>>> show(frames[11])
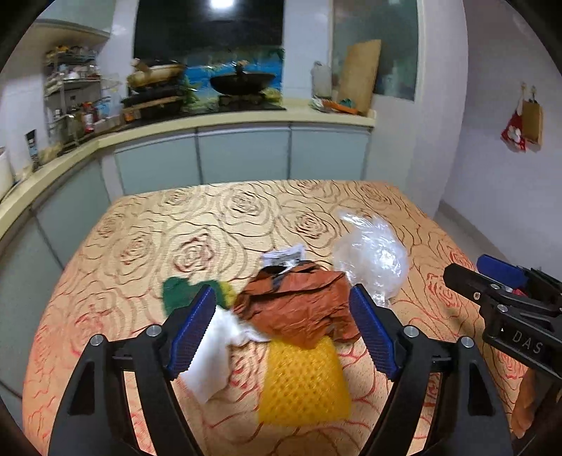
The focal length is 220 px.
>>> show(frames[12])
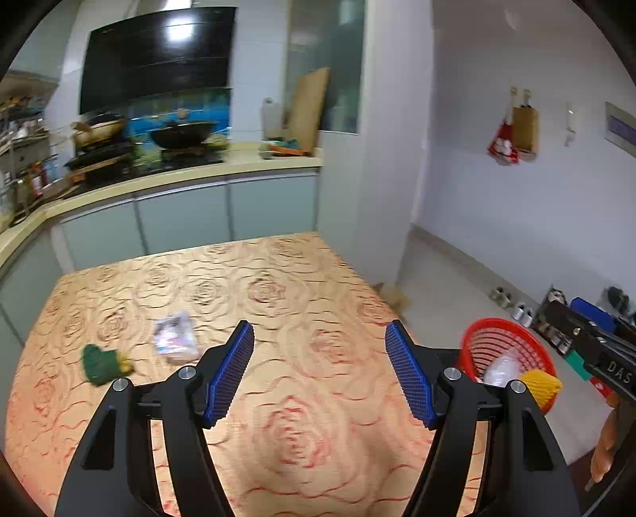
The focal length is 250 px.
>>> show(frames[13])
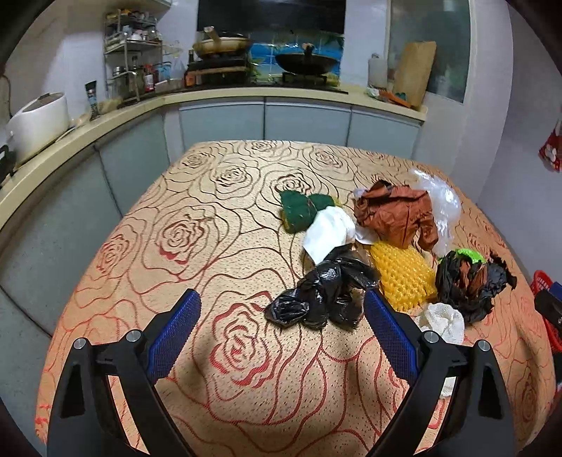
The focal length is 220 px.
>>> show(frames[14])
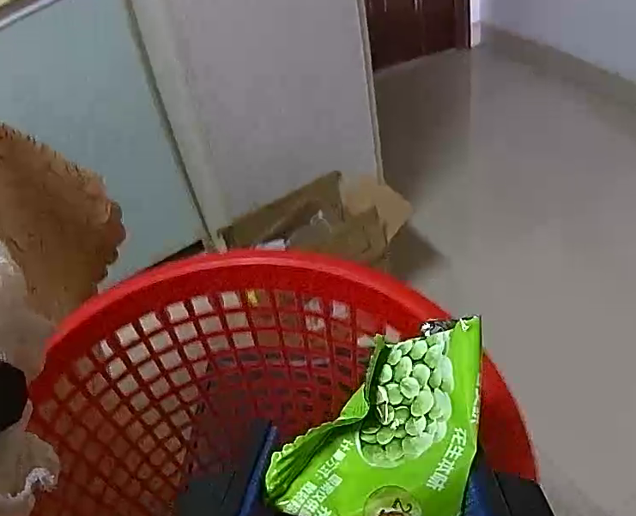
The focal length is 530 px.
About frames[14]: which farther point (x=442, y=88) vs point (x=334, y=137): point (x=442, y=88)
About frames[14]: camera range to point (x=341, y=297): 0.21 m
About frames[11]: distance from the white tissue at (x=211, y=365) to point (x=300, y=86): 1.44 m
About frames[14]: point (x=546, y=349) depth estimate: 0.93 m
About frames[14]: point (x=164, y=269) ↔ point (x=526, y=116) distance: 1.59 m
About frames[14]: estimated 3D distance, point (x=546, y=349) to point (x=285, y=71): 0.69 m
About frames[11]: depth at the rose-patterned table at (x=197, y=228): 0.31 m
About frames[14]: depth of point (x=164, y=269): 0.22 m
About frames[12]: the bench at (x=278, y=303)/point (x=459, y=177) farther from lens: point (x=459, y=177)
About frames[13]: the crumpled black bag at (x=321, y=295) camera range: 0.15 m
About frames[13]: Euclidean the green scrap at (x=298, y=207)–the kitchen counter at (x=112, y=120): 0.60 m
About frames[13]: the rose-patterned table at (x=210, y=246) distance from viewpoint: 0.22 m
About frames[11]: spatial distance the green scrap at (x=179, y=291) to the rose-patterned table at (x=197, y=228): 0.14 m
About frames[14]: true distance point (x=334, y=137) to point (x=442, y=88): 1.00 m
